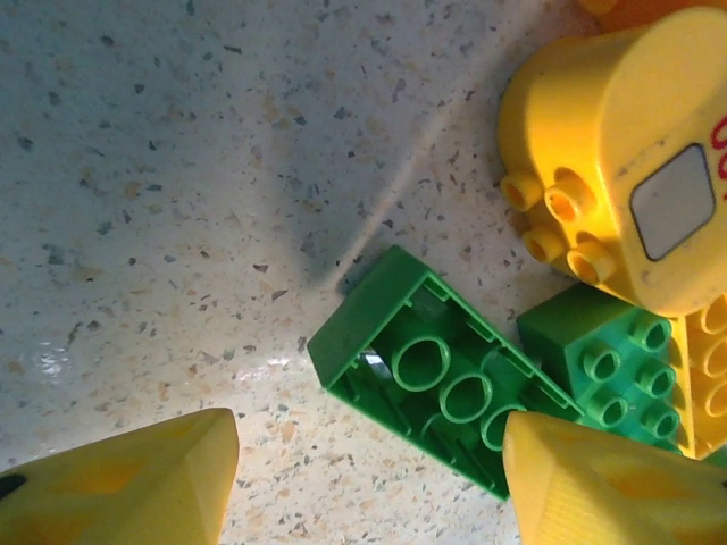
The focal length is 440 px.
How far away from the viewer does the upturned green brick @ column 432, row 370 sit?
9.6 cm

How far away from the viewer does the point at column 523, row 257 sit?
11.9 cm

How far away from the viewer does the point at column 77, row 164 sit?
8.1 cm

How far away from the viewer does the point at column 416, row 237 sit?
10.7 cm

